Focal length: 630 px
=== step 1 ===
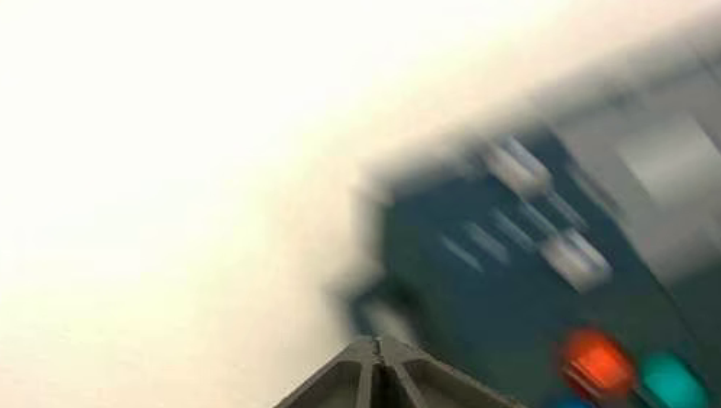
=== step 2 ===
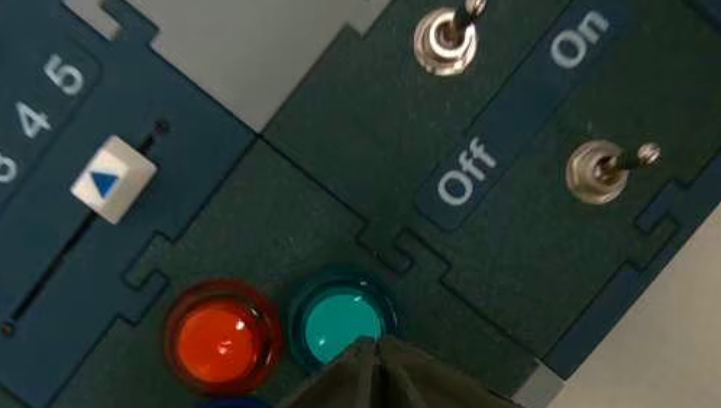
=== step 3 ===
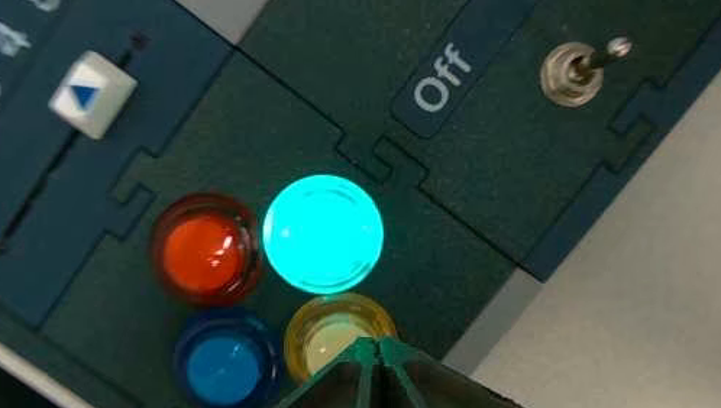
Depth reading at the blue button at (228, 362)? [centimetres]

about 17.3 cm

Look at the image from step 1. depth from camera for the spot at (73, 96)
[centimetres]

about 41.1 cm

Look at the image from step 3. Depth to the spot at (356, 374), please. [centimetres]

about 10.4 cm

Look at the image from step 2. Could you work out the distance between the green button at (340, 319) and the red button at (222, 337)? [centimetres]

about 3.2 cm

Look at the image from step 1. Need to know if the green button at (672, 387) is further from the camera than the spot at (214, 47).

no

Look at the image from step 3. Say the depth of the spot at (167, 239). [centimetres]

about 16.8 cm

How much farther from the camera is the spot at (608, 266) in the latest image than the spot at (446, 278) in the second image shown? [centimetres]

9.8 cm

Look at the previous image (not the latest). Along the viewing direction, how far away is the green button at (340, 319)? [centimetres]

about 16.3 cm

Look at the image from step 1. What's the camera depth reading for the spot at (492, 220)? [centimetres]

about 32.3 cm

